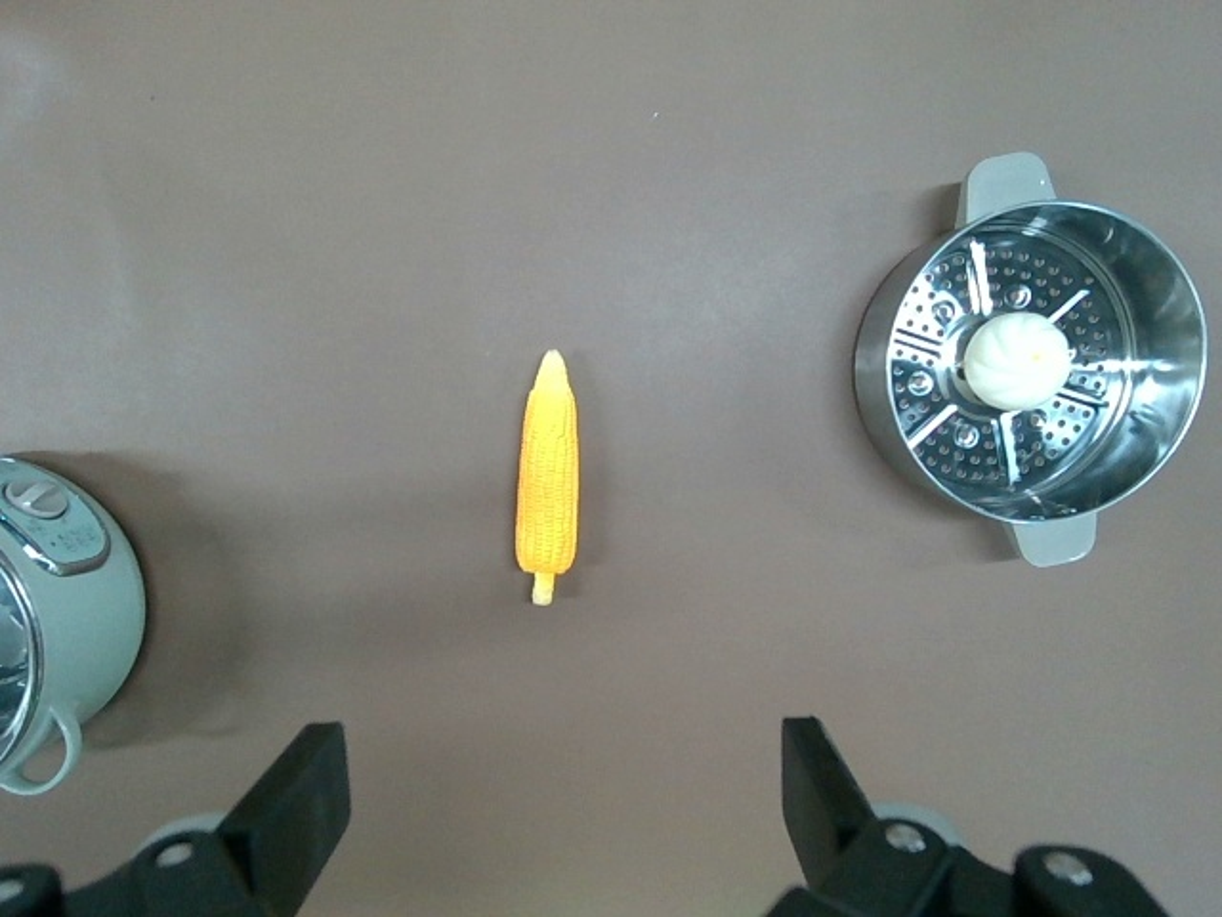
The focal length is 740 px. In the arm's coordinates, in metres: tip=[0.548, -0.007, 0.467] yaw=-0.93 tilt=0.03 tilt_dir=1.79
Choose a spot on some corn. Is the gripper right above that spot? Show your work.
Corn: at (545, 545)
Where the gripper would land: (610, 473)
Error right in the image ≈ -0.052 m
Error up in the image ≈ -0.052 m
Image right, in the arm's axes = (cos(yaw), sin(yaw)) = (cos(-0.93), sin(-0.93)) = (0.598, -0.802)
Image up, in the arm's axes = (-sin(yaw), cos(yaw)) = (0.802, 0.598)
Move = error right × image right + error up × image up = -0.052 × (0.598, -0.802) + (-0.052) × (0.802, 0.598) = (-0.073, 0.011) m
Goal = tip + move = (0.548, -0.007) + (-0.073, 0.011) = (0.475, 0.004) m
Length of the move = √((-0.073)² + 0.011²) = 0.074 m
Lined up (within 0.02 m)? 0.074 ≥ 0.02, so no
